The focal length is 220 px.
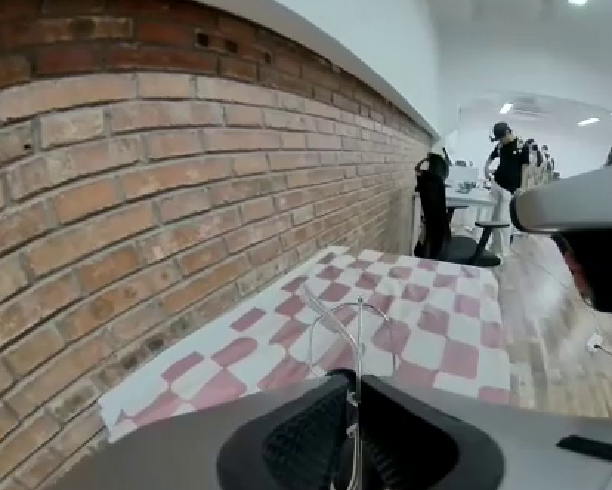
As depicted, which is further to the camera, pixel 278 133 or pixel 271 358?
pixel 278 133

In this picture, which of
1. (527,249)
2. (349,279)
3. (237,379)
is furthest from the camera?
(527,249)

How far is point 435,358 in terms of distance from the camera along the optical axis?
312 millimetres

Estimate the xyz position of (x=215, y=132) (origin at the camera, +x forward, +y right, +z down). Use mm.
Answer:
(468, -204, -246)

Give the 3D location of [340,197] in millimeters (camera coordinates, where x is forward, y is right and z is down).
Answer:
(923, 142, -200)

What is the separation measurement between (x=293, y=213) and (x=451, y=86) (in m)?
3.15

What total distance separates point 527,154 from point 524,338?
1.89 m

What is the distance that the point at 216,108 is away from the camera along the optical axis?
458 mm

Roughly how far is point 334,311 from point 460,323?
0.908 ft

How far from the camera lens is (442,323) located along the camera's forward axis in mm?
386

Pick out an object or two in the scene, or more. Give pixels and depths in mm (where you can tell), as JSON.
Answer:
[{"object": "glasses", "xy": [355, 329]}, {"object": "person", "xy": [510, 165], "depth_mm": 1718}]

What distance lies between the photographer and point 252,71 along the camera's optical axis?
19.76 inches

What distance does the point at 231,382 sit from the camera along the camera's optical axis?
1.115ft

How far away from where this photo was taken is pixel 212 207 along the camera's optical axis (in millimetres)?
492

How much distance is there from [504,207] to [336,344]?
8.571ft

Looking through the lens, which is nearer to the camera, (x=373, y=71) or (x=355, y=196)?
(x=373, y=71)

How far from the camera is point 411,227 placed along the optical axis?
2055mm

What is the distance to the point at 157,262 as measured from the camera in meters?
0.41
